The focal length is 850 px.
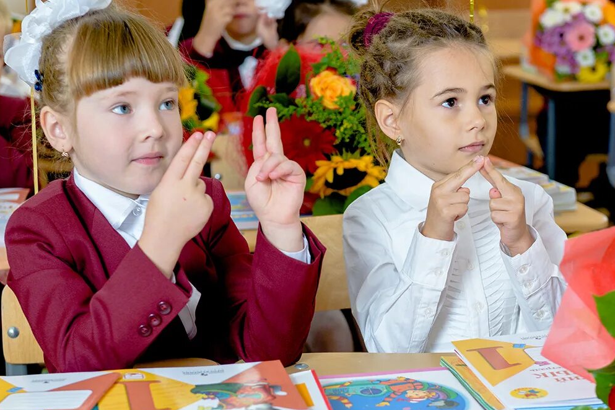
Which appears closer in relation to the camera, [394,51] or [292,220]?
[292,220]

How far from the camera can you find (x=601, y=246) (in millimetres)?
839

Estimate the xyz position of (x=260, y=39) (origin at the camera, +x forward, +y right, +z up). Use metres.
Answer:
(3.71, -0.21, 0.72)

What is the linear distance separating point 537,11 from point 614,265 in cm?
462

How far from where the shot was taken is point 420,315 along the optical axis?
1.38 metres

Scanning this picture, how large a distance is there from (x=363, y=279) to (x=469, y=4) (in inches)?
24.4

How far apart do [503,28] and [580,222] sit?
14.4 feet

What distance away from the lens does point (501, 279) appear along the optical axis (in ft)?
4.90

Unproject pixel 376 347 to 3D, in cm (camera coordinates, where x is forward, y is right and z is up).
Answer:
(146, 12, -24)

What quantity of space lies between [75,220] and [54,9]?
33cm

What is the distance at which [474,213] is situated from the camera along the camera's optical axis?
1541mm

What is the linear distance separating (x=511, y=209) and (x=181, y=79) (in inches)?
21.5

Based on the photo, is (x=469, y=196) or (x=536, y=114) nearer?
(x=469, y=196)

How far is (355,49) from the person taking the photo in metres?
1.73

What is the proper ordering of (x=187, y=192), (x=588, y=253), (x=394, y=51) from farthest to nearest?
(x=394, y=51) > (x=187, y=192) > (x=588, y=253)

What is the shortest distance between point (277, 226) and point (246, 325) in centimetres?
19

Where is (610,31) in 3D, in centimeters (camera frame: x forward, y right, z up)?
(488, 173, 99)

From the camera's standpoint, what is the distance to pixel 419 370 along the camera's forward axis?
1.07 metres

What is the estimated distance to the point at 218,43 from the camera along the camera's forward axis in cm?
372

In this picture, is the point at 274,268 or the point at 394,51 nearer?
the point at 274,268

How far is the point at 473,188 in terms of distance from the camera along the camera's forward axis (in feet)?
5.04

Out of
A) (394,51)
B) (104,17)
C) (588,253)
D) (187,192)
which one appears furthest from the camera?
(394,51)

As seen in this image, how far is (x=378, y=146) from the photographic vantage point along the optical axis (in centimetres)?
183
